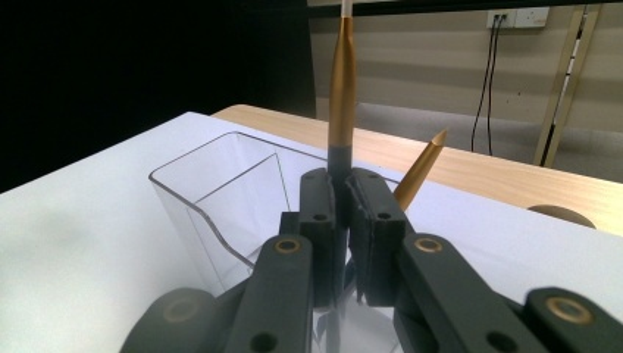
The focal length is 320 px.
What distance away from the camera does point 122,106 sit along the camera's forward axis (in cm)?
97.1

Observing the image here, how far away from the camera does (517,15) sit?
3.399ft

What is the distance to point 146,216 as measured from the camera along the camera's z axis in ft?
1.036

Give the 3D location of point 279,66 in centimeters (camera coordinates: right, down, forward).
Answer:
(-12.6, -43.8, 128.6)

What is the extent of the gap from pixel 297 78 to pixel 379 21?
43.1 cm

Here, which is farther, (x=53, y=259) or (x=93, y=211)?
(x=93, y=211)

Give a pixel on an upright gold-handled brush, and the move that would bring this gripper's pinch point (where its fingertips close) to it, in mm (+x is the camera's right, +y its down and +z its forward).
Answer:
(341, 96), offset (0, -30, -19)

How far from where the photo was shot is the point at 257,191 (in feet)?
0.601

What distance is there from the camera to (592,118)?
1.088 metres

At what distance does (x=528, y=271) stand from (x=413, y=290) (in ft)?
0.609

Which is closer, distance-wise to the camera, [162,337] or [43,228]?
[162,337]

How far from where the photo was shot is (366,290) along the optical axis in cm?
8.0

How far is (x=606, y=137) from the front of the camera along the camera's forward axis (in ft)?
4.509

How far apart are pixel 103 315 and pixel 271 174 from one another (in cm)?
16.2

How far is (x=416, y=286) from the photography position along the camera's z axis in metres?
0.062

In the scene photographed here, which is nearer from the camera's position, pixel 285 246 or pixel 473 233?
pixel 285 246

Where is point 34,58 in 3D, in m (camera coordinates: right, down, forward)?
(-0.692, -0.294, 0.793)

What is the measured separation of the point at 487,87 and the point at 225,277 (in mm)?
1318
